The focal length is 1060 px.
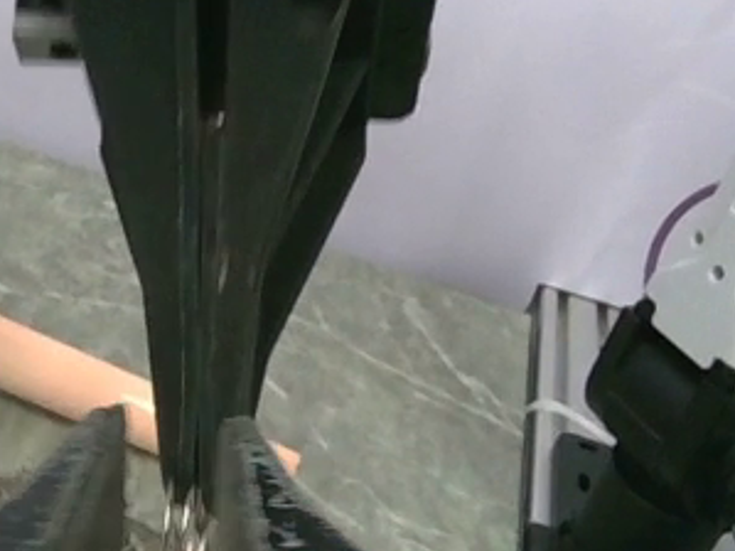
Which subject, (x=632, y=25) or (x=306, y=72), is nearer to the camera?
(x=306, y=72)

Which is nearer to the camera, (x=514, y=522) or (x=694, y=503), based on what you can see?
(x=694, y=503)

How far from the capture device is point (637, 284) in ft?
2.636

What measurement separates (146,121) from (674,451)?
37.0cm

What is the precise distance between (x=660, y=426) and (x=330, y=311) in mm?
277

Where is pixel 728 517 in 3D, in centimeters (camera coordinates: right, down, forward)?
(15.1, 10.4, 47.4)

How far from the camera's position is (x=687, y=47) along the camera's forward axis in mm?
717

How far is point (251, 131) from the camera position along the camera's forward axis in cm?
14.9

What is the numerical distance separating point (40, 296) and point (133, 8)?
19.99 inches

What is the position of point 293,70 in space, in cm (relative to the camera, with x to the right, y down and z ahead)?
(-1.1, -2.8, 14.7)

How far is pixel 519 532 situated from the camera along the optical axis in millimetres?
569

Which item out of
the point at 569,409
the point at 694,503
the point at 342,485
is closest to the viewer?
the point at 694,503

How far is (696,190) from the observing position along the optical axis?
0.763 m

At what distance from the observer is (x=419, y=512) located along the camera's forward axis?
557 millimetres

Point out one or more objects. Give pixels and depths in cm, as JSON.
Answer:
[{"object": "long pink rod", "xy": [13, 357], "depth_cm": 51.8}]

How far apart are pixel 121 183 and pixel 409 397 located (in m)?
0.504

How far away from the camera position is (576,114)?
0.748m

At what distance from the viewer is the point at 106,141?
150 mm
